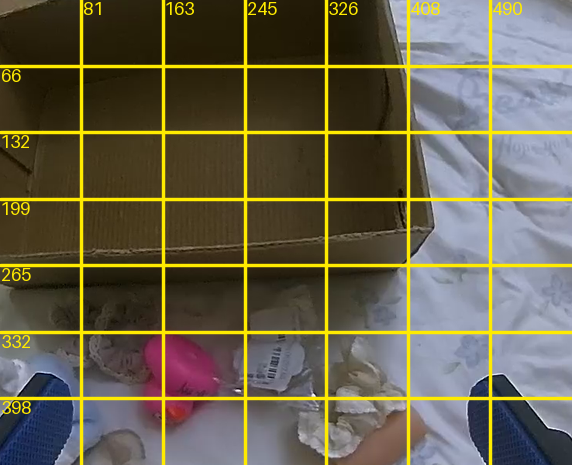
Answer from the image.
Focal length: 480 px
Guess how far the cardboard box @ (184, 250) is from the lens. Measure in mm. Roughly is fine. Approximately 220 mm.
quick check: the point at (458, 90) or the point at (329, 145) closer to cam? The point at (329, 145).
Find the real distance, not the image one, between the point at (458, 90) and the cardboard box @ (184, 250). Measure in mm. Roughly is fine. Approximately 304 mm.
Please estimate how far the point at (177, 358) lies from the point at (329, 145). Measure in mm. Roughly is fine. Approximately 185 mm.
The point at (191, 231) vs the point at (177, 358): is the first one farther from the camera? Yes.
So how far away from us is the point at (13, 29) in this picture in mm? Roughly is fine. Approximately 291 mm.
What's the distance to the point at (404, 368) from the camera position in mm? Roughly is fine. Approximately 260 mm.
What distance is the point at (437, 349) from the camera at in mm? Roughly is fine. Approximately 265 mm.
